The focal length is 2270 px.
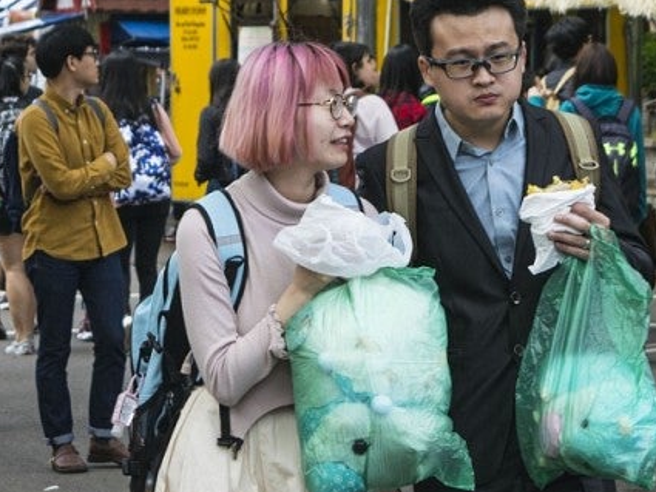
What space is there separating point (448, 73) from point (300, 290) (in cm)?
66

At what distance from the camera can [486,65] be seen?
187 inches

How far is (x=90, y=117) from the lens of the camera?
10.1 meters

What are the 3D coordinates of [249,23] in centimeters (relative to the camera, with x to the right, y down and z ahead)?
(-81, -230, 2346)

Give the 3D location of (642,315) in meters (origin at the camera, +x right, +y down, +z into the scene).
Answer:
(0.64, 0.14, 4.63)

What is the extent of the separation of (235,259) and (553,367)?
2.21 ft

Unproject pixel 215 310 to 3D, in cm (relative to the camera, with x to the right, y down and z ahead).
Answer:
(-23, 13, 454)

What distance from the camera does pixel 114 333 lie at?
995 cm

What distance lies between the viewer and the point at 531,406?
462 cm

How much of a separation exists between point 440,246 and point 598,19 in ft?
53.9

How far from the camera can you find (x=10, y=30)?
38.8 m

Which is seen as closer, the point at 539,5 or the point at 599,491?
the point at 599,491

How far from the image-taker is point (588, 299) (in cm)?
454

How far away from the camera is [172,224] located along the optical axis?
86.0ft

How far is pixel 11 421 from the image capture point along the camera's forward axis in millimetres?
11568

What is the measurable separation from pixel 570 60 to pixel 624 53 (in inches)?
336

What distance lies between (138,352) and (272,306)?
19.9 inches

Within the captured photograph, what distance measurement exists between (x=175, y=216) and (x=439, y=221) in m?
22.0

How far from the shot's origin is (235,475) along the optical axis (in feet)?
14.8

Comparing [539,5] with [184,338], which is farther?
[539,5]
